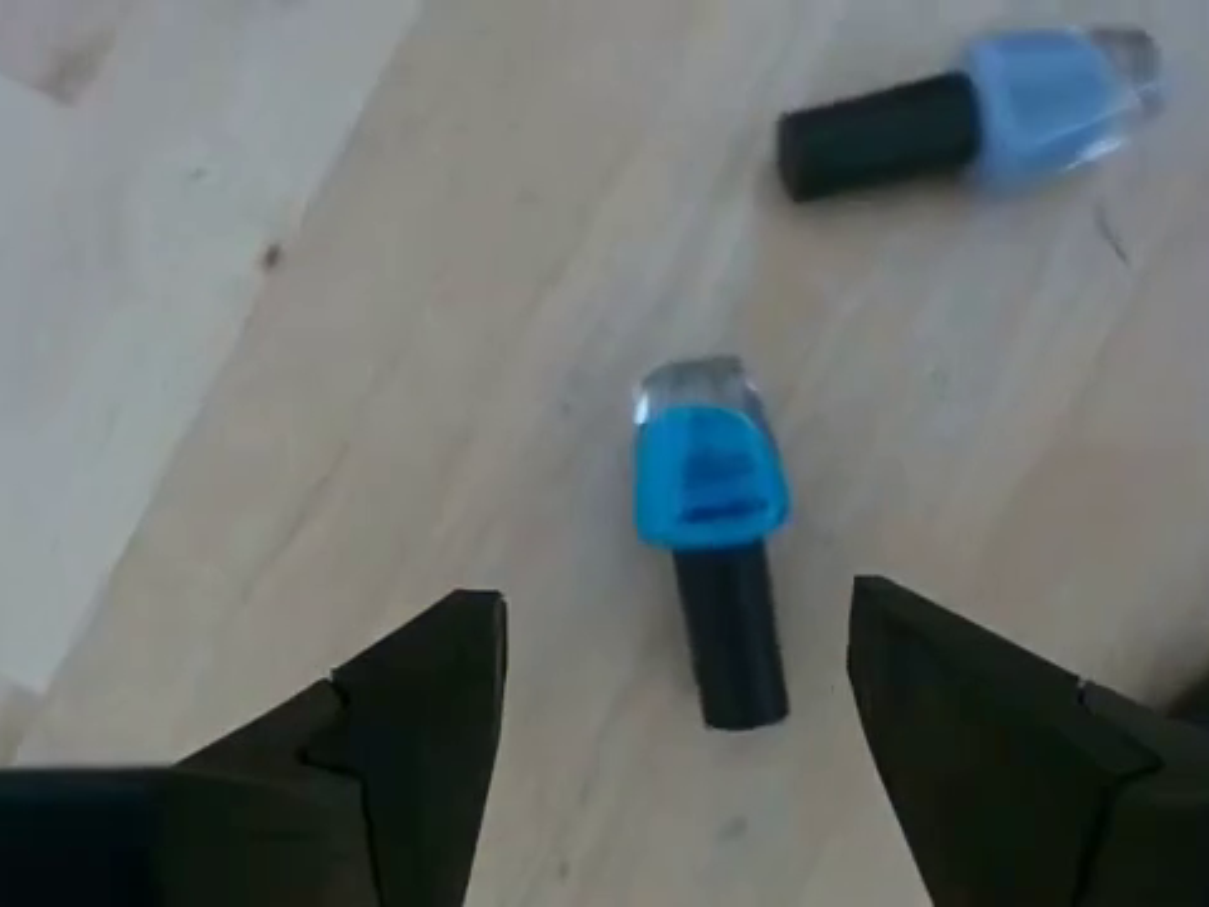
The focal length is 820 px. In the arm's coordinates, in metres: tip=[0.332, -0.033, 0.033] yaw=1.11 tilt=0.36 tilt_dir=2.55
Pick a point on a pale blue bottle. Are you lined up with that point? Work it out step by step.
Pale blue bottle: at (970, 124)
Going straight down, the gripper lands at: (641, 564)
Error right in the image ≈ 0.055 m
Error up in the image ≈ 0.076 m
Image right, in the arm's axes = (cos(yaw), sin(yaw)) = (cos(1.11), sin(1.11)) = (0.445, 0.896)
Image up, in the arm's axes = (-sin(yaw), cos(yaw)) = (-0.896, 0.445)
Move = error right × image right + error up × image up = 0.055 × (0.445, 0.896) + 0.076 × (-0.896, 0.445) = (-0.044, 0.083) m
Goal = tip + move = (0.332, -0.033) + (-0.044, 0.083) = (0.288, 0.050) m
Distance to move = √((-0.044)² + 0.083²) = 0.094 m
Lined up (within 0.02 m)? 0.094 ≥ 0.02, so no
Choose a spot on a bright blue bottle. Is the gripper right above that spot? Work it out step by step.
Bright blue bottle: at (711, 512)
Going straight down, the gripper lands at: (641, 564)
Error right in the image ≈ 0.010 m
Error up in the image ≈ 0.011 m
Image right, in the arm's axes = (cos(yaw), sin(yaw)) = (cos(1.11), sin(1.11)) = (0.445, 0.896)
Image up, in the arm's axes = (-sin(yaw), cos(yaw)) = (-0.896, 0.445)
Move = error right × image right + error up × image up = 0.010 × (0.445, 0.896) + 0.011 × (-0.896, 0.445) = (-0.005, 0.014) m
Goal = tip + move = (0.332, -0.033) + (-0.005, 0.014) = (0.327, -0.019) m
Distance to move = √((-0.005)² + 0.014²) = 0.015 m
Lined up (within 0.02 m)? 0.015 < 0.02, so yes
